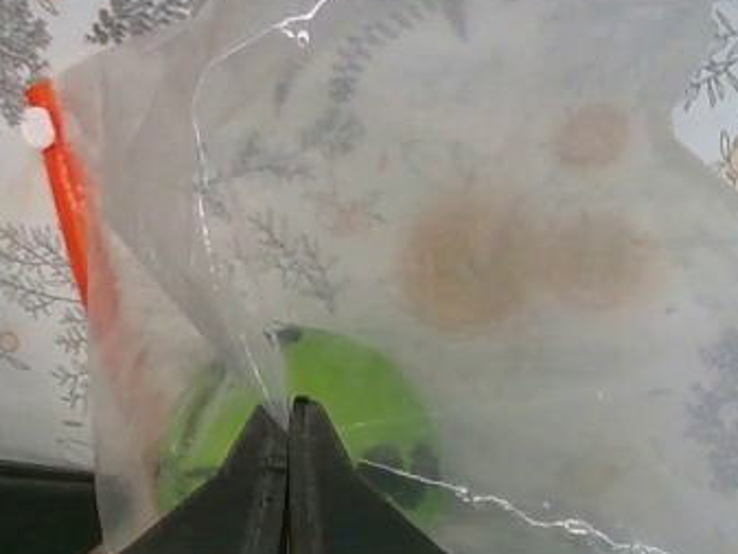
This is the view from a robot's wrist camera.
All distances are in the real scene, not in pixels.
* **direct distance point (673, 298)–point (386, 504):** 0.193m.
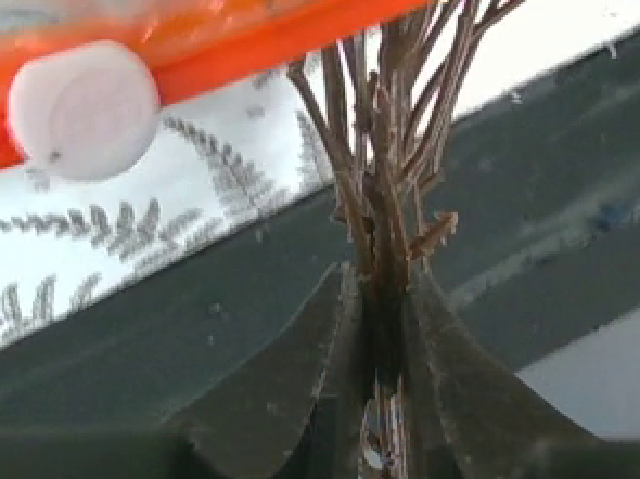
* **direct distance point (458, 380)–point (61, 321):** 0.138m.
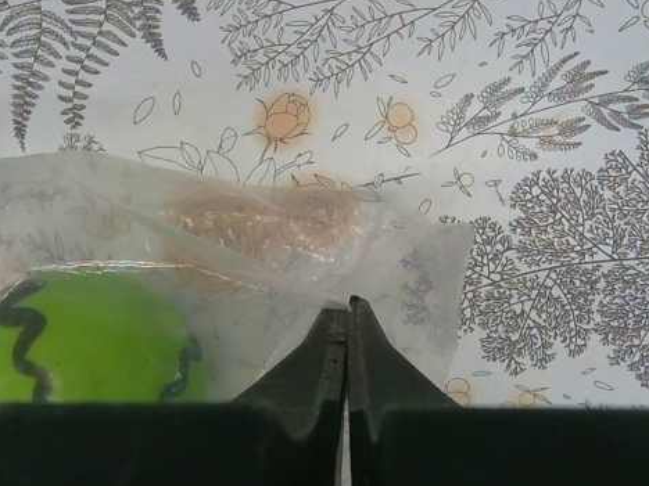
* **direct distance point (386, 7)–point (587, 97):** 0.086m.
